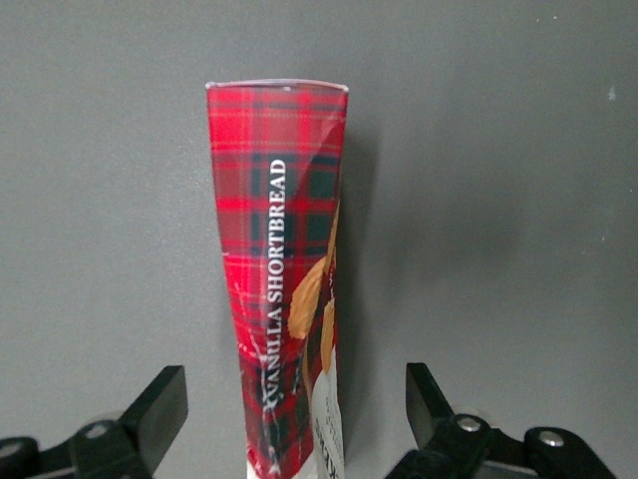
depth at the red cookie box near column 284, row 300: 11 centimetres.
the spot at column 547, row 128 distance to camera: 22 centimetres.
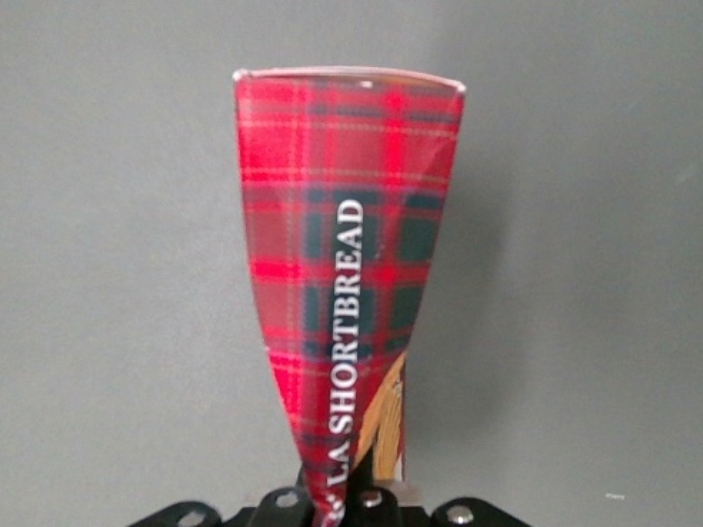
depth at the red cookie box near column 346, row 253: 10 centimetres.
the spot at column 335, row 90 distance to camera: 10 centimetres.
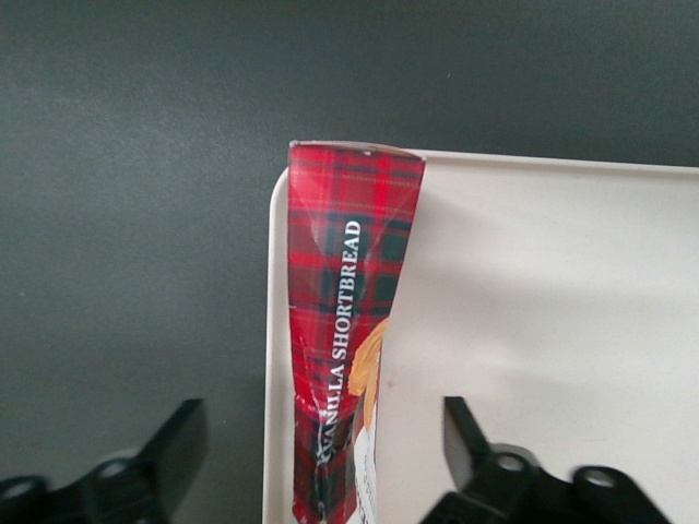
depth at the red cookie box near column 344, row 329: 13 centimetres.
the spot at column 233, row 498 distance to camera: 25 centimetres.
